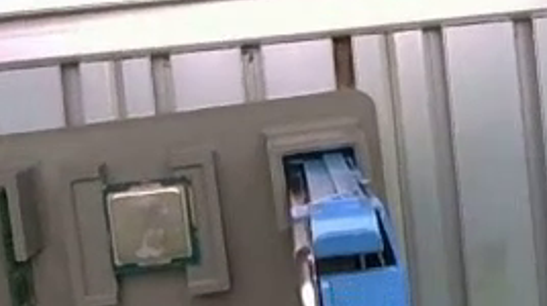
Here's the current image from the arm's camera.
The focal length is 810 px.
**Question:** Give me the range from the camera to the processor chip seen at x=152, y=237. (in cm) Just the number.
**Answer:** 33.2

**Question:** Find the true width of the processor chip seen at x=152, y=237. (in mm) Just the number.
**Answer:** 32

